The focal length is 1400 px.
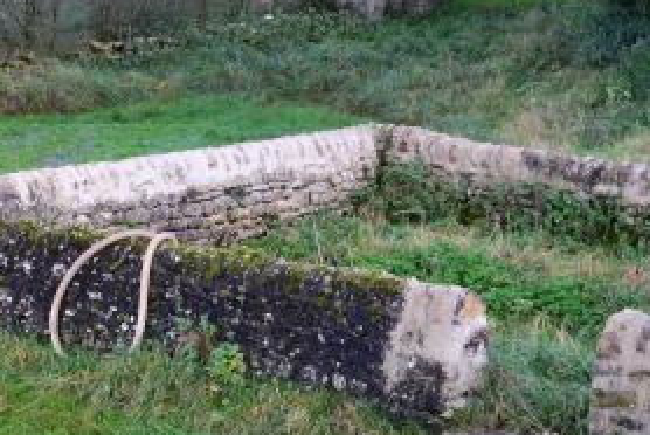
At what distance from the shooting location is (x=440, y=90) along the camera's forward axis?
2151 cm

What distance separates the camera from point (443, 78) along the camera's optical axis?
22.1 m

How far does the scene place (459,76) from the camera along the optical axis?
22.2 metres

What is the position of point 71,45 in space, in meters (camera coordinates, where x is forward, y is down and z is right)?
(23.87, -2.88, -4.24)

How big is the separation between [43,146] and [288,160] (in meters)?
5.67

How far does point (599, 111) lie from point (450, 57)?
566cm

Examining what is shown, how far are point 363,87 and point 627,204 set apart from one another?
32.3 feet

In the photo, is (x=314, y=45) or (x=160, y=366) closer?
(x=160, y=366)

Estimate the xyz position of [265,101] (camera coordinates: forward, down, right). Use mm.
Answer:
(22249, -1829, -934)

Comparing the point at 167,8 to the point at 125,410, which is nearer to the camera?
the point at 125,410

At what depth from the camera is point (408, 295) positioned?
824cm

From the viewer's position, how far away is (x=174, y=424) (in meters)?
8.50

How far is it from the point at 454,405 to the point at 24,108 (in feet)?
47.3

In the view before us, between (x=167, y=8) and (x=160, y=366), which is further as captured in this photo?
(x=167, y=8)

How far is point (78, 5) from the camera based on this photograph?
2409 cm

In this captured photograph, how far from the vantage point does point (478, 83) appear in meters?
21.7

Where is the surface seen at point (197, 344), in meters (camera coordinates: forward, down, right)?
(8.91, 0.81, -0.80)

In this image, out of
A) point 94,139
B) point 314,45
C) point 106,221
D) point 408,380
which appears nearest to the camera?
point 408,380

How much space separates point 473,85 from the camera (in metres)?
21.6

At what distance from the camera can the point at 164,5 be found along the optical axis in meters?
25.4

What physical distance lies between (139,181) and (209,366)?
382 centimetres

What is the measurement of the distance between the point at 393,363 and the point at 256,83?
15.1 meters

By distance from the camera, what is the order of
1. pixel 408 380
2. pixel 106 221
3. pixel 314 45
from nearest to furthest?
pixel 408 380
pixel 106 221
pixel 314 45
